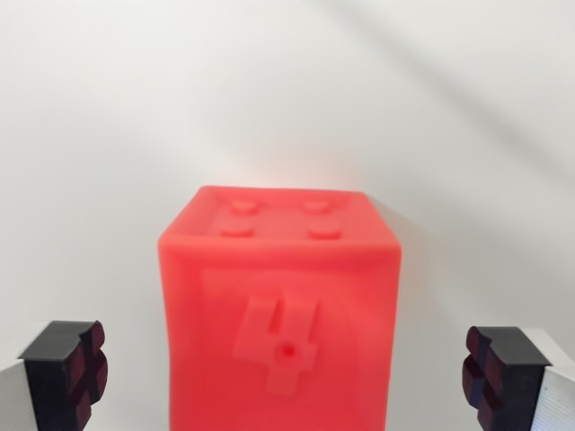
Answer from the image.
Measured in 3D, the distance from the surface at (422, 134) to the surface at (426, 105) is 0.8 cm.
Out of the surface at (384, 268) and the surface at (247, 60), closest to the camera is the surface at (384, 268).
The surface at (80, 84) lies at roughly 13.3 cm from the camera.
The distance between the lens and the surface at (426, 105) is 13.6 cm.
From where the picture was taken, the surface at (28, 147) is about 13.9 cm away.
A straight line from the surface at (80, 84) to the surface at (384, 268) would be 10.2 cm long.
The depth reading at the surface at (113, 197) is 14.3 cm.
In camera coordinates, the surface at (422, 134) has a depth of 13.9 cm.
